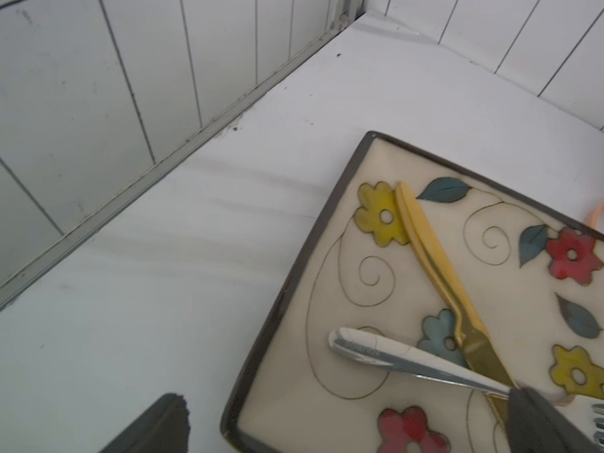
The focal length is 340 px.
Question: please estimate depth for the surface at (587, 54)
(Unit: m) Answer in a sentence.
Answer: I'd estimate 0.332 m.

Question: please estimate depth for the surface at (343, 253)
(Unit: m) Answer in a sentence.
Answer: I'd estimate 0.202 m.

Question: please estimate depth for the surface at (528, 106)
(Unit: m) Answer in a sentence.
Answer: I'd estimate 0.344 m.

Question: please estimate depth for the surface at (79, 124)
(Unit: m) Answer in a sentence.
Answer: I'd estimate 0.234 m.

